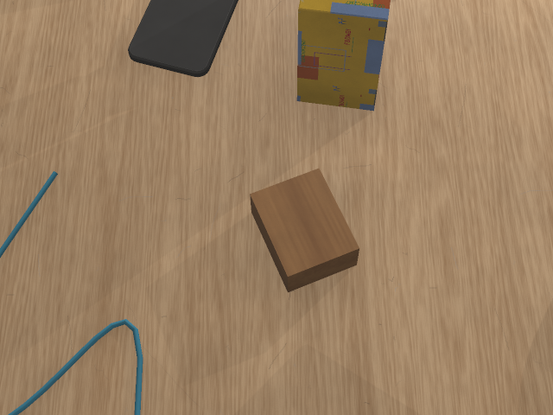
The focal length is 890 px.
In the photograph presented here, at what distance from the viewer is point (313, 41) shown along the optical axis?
26.00 inches

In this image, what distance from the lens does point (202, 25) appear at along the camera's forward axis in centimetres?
76.2

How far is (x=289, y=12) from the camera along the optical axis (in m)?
0.777

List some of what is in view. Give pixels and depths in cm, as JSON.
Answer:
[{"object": "box", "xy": [340, 51], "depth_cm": 66.5}, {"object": "block", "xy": [304, 230], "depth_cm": 64.8}]

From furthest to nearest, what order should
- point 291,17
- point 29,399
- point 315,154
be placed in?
point 291,17 → point 315,154 → point 29,399

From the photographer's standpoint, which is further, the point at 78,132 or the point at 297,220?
the point at 78,132

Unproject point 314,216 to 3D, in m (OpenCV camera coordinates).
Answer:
(0.028, 0.007, 0.653)

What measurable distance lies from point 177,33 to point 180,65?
0.110 ft

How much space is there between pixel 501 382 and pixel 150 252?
0.275 metres

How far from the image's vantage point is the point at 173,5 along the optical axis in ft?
2.532

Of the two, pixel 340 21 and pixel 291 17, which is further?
pixel 291 17

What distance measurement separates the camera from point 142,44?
2.471ft

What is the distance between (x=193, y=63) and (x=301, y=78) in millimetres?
100

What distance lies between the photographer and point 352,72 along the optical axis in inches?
27.01

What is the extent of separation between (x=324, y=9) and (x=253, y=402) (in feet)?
0.924

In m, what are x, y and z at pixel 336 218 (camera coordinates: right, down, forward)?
(0.044, 0.008, 0.652)

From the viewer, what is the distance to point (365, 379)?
2.062 feet

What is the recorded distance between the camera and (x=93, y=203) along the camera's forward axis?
0.695 m
